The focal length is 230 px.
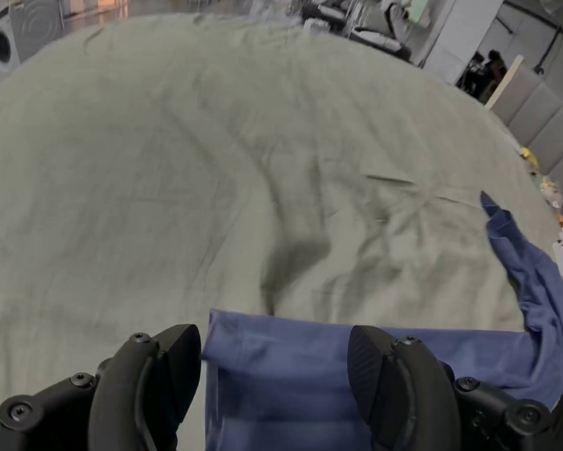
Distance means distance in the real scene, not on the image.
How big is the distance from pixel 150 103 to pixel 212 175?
138 mm

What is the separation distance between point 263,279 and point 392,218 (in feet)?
0.434

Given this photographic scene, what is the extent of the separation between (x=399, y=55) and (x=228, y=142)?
2904 millimetres

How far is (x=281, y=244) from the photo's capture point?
16.2cm

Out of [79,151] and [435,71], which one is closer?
[79,151]

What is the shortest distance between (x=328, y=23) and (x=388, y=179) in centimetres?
351.3

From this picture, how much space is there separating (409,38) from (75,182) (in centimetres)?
457.8

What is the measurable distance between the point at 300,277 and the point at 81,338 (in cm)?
14.8

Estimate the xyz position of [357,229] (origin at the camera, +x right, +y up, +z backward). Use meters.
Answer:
(0.062, -0.003, -0.184)

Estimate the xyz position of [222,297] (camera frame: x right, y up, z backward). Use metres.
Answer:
(-0.035, -0.043, -0.133)

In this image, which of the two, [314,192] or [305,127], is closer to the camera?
[314,192]

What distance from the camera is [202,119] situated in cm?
21.3

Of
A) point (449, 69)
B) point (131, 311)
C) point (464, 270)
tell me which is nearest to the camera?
point (131, 311)

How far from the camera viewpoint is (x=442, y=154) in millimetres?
306

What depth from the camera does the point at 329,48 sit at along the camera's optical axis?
0.472 m

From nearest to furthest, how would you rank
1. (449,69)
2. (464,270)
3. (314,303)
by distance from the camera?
(314,303) → (464,270) → (449,69)

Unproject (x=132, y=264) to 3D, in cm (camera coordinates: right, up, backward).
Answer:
(-9.6, -2.5, -13.0)

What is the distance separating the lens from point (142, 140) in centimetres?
18.3

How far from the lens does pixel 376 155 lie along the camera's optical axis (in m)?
0.246

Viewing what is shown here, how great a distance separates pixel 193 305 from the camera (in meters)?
0.127

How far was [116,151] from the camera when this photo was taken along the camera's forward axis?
0.562 feet

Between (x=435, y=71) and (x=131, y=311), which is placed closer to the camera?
(x=131, y=311)

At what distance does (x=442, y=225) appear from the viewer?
216mm
